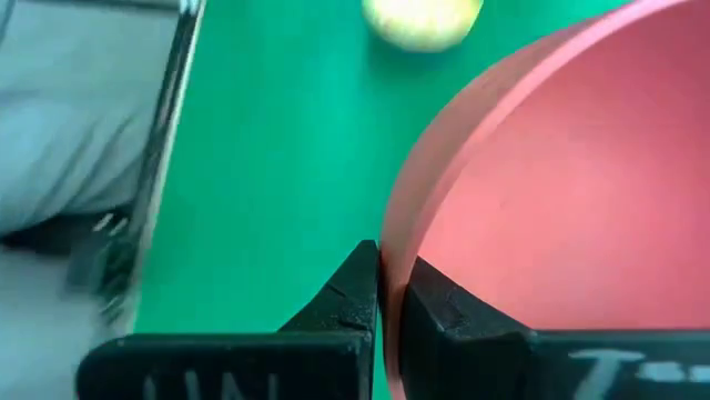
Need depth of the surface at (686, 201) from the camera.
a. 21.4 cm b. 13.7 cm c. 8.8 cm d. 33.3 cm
b
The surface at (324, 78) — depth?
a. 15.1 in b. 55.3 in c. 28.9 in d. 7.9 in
a
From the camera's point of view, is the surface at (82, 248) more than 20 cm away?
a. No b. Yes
b
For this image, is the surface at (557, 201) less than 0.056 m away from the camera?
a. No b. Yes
a
